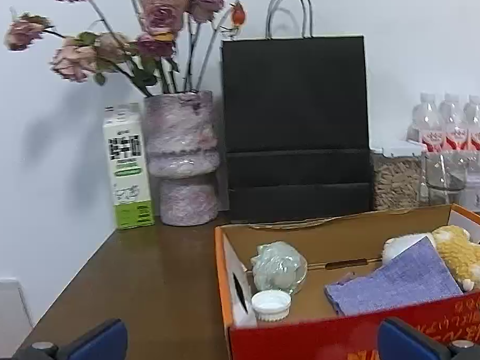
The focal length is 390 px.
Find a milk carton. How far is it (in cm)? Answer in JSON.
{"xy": [127, 166], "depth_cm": 70.6}
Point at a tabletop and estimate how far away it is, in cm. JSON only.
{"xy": [161, 293], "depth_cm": 48.3}
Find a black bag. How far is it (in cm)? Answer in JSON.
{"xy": [295, 124], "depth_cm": 67.2}
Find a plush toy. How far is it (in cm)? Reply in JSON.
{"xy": [464, 253], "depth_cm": 40.6}
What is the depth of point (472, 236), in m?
0.461
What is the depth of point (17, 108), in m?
0.761
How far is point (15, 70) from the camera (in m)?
0.733
